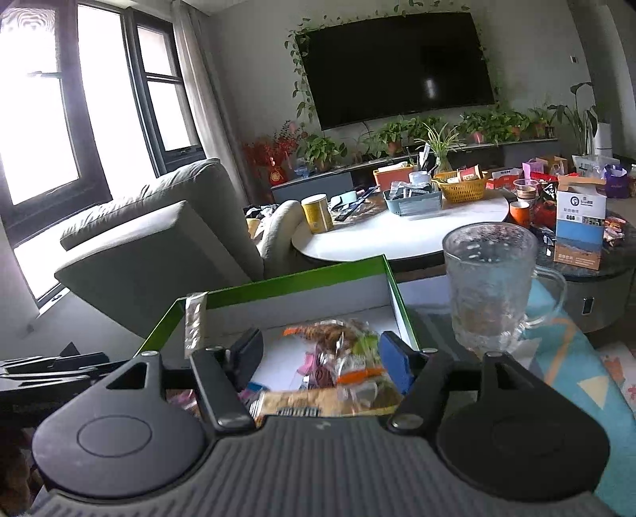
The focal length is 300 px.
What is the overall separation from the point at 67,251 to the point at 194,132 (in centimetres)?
189.0

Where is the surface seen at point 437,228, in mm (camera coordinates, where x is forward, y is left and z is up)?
(768, -322, 100)

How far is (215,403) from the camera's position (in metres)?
0.06

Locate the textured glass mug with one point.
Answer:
[491,286]

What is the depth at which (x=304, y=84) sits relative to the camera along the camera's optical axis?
2.21 m

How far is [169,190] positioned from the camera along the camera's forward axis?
1.923ft

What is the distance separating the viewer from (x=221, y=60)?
2144 millimetres

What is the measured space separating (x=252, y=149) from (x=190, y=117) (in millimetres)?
637

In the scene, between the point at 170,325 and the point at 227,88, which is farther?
the point at 227,88

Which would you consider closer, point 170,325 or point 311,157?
point 170,325

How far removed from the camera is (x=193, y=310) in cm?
33.8

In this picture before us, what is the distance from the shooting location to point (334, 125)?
92.13 inches

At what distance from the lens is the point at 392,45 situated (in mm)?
1934

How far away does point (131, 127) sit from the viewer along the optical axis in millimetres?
1492

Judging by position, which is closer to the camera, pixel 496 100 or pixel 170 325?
pixel 170 325

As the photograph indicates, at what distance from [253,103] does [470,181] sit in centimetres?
216.7

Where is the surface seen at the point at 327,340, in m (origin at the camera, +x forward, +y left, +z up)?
(0.225, -0.005, -0.059)

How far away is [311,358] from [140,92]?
215.1cm
